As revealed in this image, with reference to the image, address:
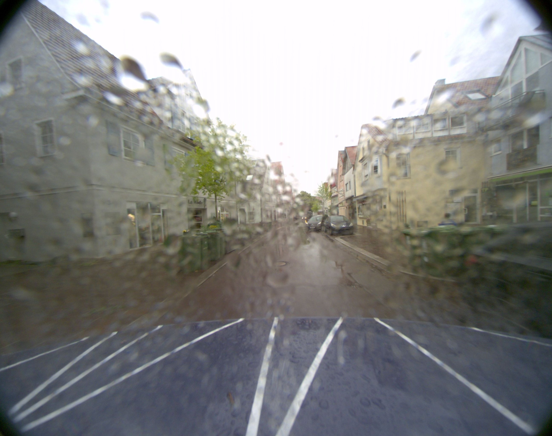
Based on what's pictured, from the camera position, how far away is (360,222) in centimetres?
2271

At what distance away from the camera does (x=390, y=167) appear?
573 inches

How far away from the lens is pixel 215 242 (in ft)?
22.7

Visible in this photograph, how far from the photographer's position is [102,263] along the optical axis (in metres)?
7.30

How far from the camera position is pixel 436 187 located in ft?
46.2

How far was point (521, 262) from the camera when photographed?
205cm

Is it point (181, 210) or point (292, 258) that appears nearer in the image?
point (292, 258)

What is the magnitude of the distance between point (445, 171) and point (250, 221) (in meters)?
23.8

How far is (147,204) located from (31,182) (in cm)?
398

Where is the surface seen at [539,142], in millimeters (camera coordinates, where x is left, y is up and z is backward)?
(-13744, 4087, -10147)

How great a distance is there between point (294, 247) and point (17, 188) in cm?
1228

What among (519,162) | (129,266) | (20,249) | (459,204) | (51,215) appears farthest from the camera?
(459,204)

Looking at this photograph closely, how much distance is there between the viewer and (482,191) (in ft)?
44.3

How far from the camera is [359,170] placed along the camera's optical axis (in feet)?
72.4

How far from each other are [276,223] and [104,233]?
1213 inches

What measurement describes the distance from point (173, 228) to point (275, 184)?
27.8 m

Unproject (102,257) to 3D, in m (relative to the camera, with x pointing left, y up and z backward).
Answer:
(6.63, -1.43, -7.35)

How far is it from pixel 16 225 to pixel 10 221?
0.30 m

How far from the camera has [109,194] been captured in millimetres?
7706

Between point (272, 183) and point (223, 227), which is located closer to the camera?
point (223, 227)

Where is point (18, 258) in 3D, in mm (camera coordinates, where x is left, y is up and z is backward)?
(11068, -1641, -8290)

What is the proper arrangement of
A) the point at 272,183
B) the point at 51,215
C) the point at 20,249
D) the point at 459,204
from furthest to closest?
the point at 272,183 > the point at 459,204 > the point at 20,249 > the point at 51,215

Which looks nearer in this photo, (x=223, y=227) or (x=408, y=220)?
(x=223, y=227)
